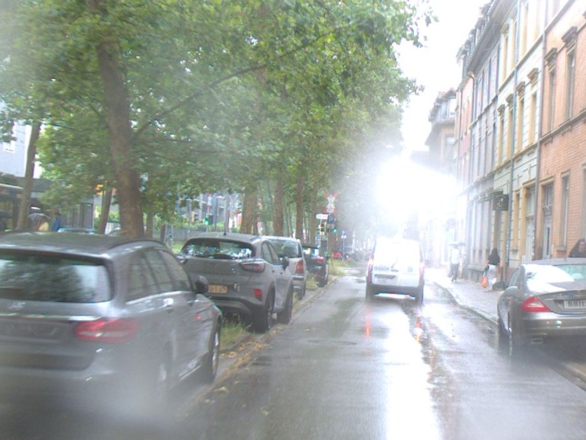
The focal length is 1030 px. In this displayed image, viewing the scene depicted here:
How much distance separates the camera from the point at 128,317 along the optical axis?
757 centimetres

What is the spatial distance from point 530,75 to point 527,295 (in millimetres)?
21332

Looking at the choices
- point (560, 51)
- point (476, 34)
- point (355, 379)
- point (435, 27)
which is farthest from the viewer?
point (476, 34)

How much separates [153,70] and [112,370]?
7.19 meters

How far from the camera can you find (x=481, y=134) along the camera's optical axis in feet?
166

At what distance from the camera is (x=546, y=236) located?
31500mm

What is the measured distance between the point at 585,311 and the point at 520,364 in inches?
45.2

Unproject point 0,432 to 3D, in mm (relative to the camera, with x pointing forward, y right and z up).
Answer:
(7333, -2006, -1397)

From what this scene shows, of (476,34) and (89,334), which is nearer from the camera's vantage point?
(89,334)

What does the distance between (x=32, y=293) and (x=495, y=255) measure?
32587 millimetres

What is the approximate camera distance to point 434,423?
907cm

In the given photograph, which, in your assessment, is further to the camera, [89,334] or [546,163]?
[546,163]

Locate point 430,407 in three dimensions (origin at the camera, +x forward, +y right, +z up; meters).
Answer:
(9.63, 1.30, -1.69)

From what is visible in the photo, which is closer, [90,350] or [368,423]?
[90,350]

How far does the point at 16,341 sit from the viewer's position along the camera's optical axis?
24.6 feet

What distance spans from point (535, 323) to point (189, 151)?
5305 millimetres

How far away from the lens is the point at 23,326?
7491mm

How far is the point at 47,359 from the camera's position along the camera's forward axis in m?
7.46

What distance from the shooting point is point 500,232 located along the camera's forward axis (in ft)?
141

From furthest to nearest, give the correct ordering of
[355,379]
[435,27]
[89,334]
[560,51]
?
[560,51] → [435,27] → [355,379] → [89,334]

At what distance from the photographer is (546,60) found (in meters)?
31.2

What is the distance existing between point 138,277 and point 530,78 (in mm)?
28892

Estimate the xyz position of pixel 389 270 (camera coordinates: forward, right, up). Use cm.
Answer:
(2997, 281, -140)
